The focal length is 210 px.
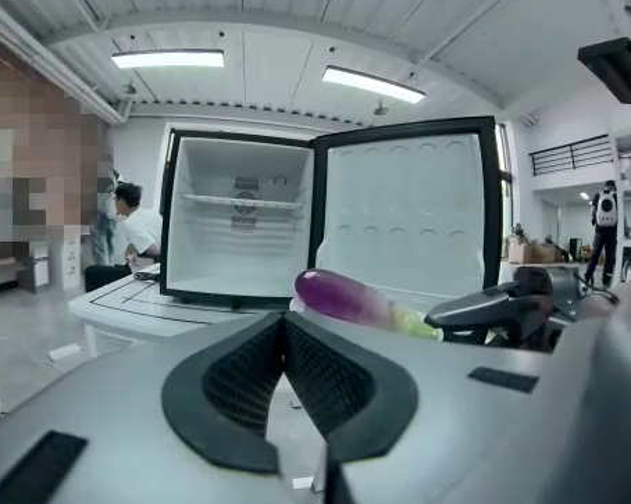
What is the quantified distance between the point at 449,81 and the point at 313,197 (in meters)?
2.666

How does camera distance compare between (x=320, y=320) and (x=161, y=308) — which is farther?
(x=161, y=308)

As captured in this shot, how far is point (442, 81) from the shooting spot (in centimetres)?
182.9

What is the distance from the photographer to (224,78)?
200.5 cm

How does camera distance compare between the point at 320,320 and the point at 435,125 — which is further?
the point at 435,125

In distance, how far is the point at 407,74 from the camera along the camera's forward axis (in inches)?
76.43

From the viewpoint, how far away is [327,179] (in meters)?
0.500

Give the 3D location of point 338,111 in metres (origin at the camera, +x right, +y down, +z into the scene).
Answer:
(0.453, -2.278, 2.997)

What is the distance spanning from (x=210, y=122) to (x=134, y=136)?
143.7cm

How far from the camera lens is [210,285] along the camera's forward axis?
0.557 meters

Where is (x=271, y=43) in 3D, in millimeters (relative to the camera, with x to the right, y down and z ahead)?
(-372, -2142, 1487)

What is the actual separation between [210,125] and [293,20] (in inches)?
91.59

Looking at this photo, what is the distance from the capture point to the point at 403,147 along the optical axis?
42.1 cm

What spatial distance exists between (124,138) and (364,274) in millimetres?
4322

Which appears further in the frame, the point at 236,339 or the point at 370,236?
the point at 370,236

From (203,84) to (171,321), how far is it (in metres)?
3.225

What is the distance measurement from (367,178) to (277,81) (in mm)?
2742

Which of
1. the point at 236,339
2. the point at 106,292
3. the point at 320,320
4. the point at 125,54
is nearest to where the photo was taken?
the point at 236,339

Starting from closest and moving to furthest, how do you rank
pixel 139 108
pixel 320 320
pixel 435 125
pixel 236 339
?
pixel 236 339, pixel 320 320, pixel 435 125, pixel 139 108

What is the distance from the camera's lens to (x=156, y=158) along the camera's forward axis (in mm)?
2653

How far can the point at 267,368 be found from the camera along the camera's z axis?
0.101m

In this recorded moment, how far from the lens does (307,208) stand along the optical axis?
0.577 m

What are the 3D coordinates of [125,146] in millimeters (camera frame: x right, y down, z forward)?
(-3239, -1710, 2399)
